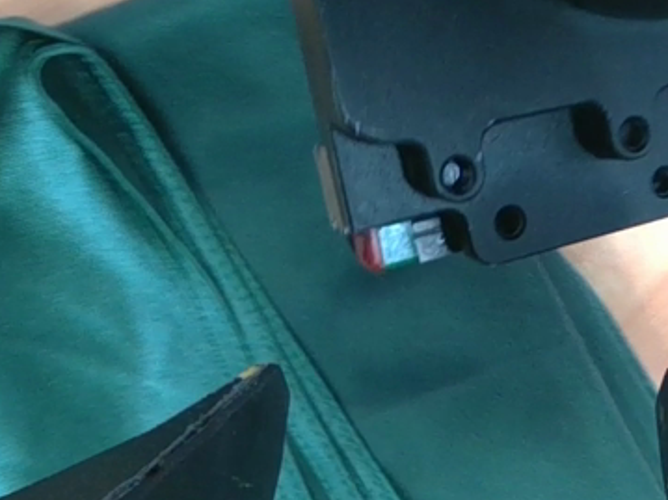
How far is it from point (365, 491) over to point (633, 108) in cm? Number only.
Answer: 15.1
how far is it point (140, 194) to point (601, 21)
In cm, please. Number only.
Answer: 13.9
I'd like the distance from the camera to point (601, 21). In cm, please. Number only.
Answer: 8.0
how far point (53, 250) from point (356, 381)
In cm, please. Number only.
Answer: 7.8
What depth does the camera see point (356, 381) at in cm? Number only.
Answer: 20.9
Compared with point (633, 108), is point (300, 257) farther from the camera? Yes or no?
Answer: yes
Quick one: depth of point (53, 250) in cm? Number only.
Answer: 19.7
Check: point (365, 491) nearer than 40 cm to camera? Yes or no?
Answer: yes
